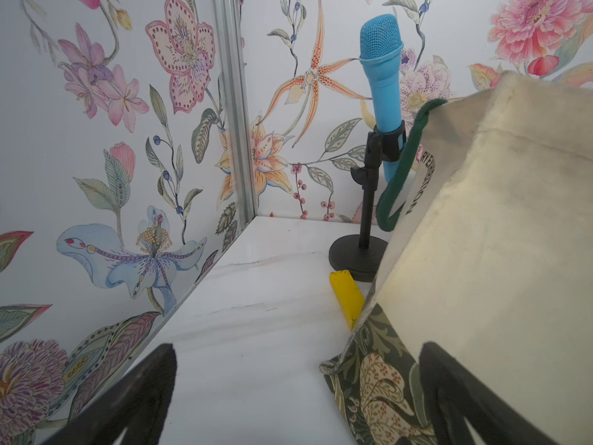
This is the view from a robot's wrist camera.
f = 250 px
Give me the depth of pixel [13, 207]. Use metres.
0.210

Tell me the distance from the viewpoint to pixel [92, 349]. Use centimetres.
28.4

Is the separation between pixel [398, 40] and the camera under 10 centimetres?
no

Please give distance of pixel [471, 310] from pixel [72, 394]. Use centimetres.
37.5

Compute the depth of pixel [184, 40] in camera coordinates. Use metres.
0.381

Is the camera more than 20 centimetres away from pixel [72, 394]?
yes

